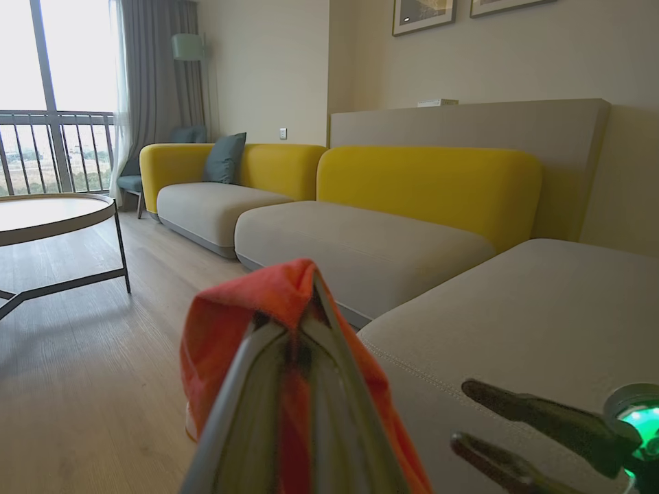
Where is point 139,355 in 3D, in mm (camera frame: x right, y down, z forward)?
(-637, 366, 1090)

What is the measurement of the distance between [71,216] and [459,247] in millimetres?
1284

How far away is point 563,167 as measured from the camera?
4.536ft

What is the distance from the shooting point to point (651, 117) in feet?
4.409

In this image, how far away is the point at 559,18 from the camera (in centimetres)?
150.2

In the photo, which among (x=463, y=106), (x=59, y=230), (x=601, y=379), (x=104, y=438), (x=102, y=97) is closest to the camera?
(x=601, y=379)

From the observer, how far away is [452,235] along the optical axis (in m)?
1.264

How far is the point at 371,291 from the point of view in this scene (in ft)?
3.746

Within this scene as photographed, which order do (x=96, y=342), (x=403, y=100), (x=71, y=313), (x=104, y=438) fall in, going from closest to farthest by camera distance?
(x=104, y=438) < (x=96, y=342) < (x=71, y=313) < (x=403, y=100)

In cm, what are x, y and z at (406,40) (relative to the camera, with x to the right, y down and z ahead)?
(46.7, -126.3, 203.6)

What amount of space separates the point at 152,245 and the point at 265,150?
3.257 ft

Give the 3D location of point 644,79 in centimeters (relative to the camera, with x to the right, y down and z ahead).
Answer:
(124.7, -66.5, 134.3)

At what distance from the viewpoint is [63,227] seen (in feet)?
3.208

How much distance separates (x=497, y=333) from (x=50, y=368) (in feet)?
4.159

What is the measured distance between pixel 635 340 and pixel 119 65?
12.134 feet

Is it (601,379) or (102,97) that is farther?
(102,97)

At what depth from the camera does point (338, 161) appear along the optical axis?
1.890 m

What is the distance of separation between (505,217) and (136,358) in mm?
1419

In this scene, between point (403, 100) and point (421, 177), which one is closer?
point (421, 177)

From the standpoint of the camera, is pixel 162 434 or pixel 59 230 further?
pixel 59 230

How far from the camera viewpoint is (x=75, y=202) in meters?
1.225

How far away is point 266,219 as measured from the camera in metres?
1.551

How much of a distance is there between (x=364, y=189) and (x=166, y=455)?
1400 mm
